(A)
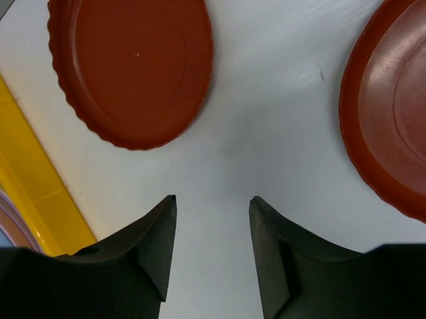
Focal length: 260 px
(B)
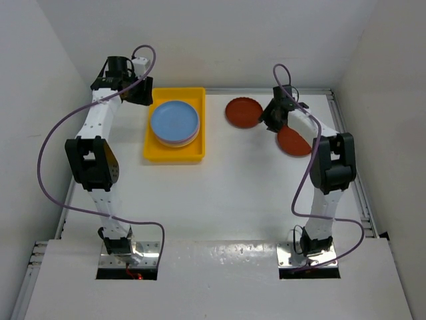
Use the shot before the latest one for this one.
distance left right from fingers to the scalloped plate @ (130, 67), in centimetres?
Left: 7.7 cm

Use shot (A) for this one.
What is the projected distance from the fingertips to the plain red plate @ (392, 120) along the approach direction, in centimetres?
About 5.2 cm

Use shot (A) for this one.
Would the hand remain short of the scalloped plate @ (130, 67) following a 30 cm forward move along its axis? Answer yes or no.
No

